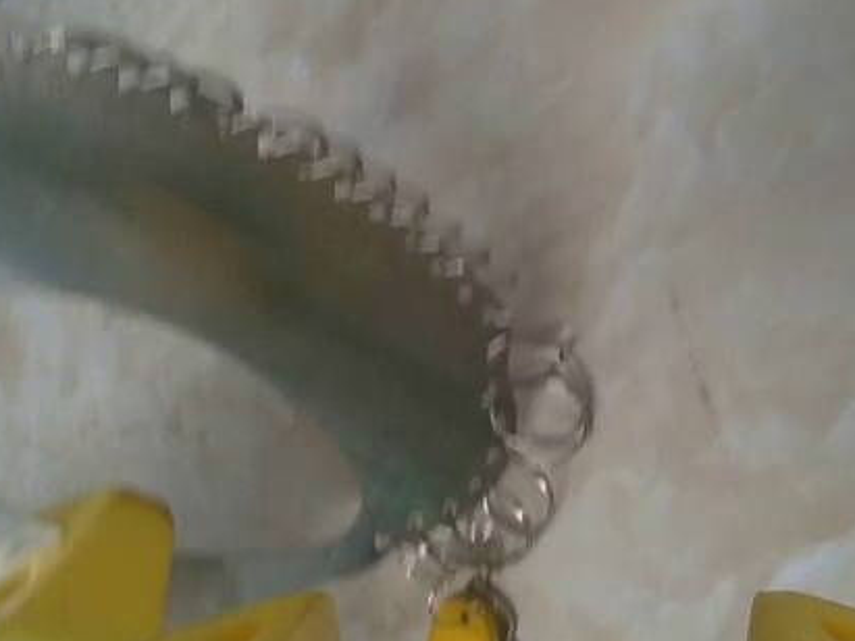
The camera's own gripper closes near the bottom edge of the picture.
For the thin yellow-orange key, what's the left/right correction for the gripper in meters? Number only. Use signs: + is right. -0.02
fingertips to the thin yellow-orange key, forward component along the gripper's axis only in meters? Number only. 0.09
